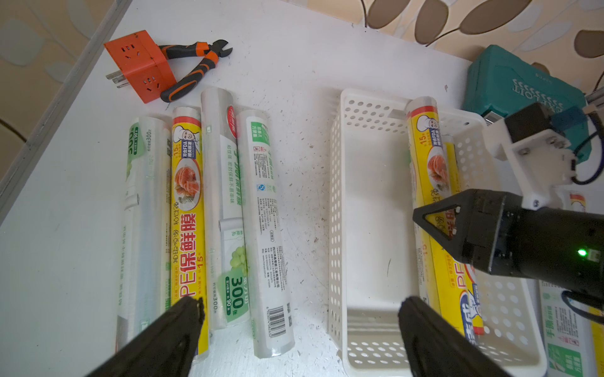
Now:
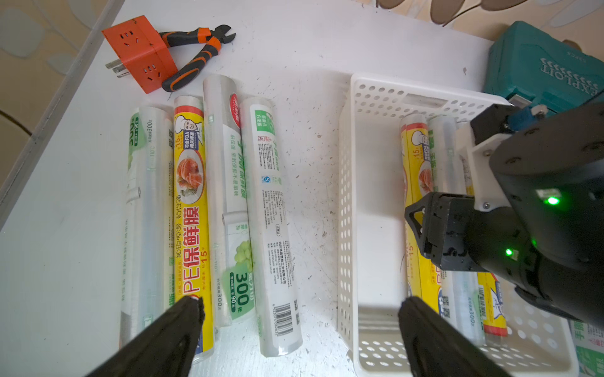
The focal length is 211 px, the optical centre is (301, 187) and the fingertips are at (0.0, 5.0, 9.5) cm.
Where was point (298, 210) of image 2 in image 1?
[291, 217]
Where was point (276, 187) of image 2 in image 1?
[271, 195]
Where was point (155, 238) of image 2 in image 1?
[153, 243]
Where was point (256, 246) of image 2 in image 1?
[250, 251]
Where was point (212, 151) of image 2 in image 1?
[210, 160]
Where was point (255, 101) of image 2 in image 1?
[251, 113]
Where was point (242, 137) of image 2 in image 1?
[238, 147]
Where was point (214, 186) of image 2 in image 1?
[211, 193]
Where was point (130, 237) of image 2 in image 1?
[128, 242]
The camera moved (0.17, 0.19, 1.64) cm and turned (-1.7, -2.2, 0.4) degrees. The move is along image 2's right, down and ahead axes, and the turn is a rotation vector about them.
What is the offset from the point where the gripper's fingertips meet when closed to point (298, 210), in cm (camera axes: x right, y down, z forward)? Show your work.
In image 1: (291, 217)
Lens distortion: small
Without the rotation = (291, 217) rotated by (1.7, 2.2, -0.4) degrees = (299, 211)
Parallax in x = 299 − 298 = 1 px, too small to triangulate
Estimated depth ≈ 31.3 cm
Right of the camera = (x − centre x) × depth / focal length = (298 − 301) × 31.3 / 211 = -0.4 cm
Down from the camera = (y − centre y) × depth / focal length = (210 − 187) × 31.3 / 211 = 3.4 cm
From the fingertips = (right, down, depth) − fingertips = (-0.4, 3.4, 31.3) − (0.0, 5.0, 9.5) = (-0.4, -1.6, 21.8) cm
If I closed now, would that point be between the fingertips? no
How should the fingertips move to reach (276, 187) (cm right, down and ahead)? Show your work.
In image 1: (271, 195)
Lens distortion: small
Without the rotation = (271, 195) rotated by (1.7, 2.2, -0.4) degrees = (279, 189)
Parallax in x = 279 − 276 = 3 px, too small to triangulate
Estimated depth ≈ 27.2 cm
Right of the camera = (x − centre x) × depth / focal length = (276 − 301) × 27.2 / 211 = -3.2 cm
Down from the camera = (y − centre y) × depth / focal length = (187 − 187) × 27.2 / 211 = 0.0 cm
From the fingertips = (right, down, depth) − fingertips = (-3.2, 0.0, 27.2) − (0.0, 5.0, 9.5) = (-3.2, -5.0, 17.7) cm
If I closed now, would that point be between the fingertips? no
